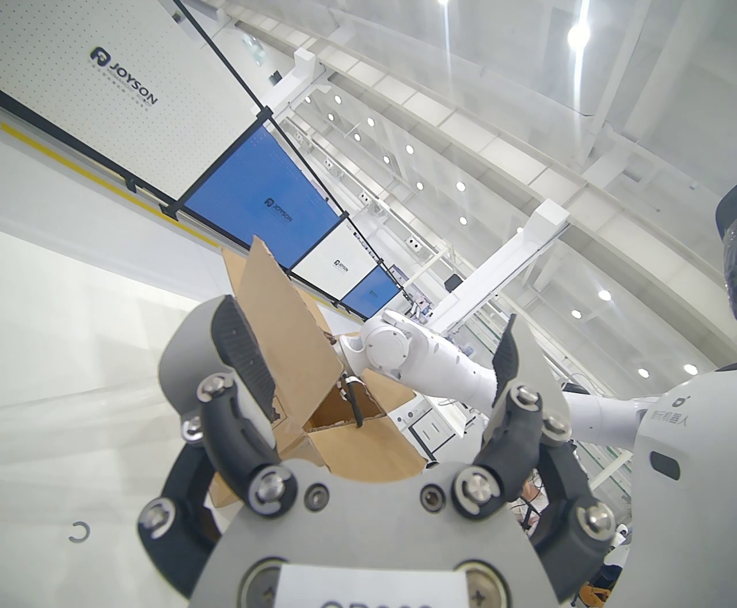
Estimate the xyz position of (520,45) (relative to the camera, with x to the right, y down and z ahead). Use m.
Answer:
(2.286, -4.112, 4.035)

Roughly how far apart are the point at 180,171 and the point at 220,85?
0.706 m

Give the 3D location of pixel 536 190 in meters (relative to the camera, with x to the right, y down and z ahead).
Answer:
(2.926, -2.077, 4.893)

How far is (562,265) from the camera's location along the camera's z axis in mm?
5680

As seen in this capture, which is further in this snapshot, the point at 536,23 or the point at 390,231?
the point at 390,231

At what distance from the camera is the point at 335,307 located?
4.773m

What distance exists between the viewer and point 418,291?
691.2 centimetres

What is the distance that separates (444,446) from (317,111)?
856.0cm

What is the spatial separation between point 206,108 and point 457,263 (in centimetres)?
610.5

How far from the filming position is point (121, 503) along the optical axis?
260 mm

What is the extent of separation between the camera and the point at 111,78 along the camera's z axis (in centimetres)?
146.3

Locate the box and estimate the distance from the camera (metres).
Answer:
(288, 339), 0.340 metres

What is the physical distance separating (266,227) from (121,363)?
2.855 meters

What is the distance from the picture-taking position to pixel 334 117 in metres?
7.355

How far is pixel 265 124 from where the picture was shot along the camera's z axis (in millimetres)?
2286

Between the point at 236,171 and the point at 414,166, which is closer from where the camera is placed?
the point at 236,171

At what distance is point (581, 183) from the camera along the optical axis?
15.447ft

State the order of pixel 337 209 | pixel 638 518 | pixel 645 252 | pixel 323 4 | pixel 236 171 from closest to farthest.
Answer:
pixel 638 518 < pixel 236 171 < pixel 337 209 < pixel 645 252 < pixel 323 4
